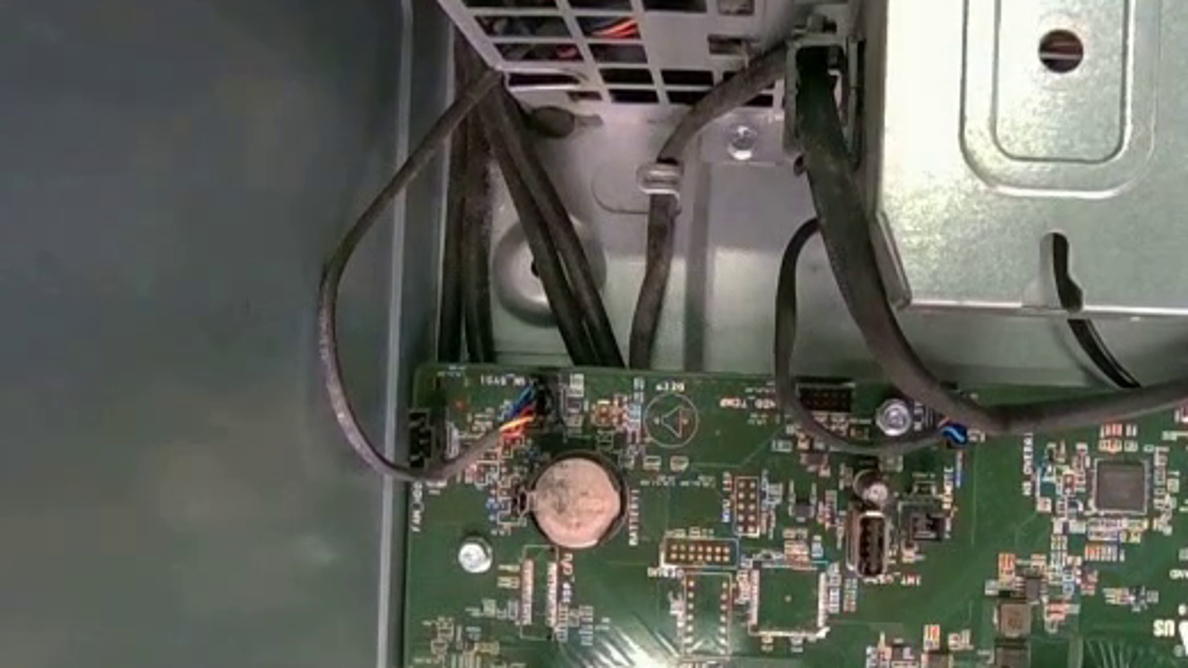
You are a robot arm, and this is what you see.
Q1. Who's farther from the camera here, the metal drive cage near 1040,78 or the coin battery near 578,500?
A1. the coin battery

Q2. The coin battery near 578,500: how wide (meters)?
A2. 0.021 m

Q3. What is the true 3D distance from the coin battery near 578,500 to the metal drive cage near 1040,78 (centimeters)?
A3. 12.7 cm

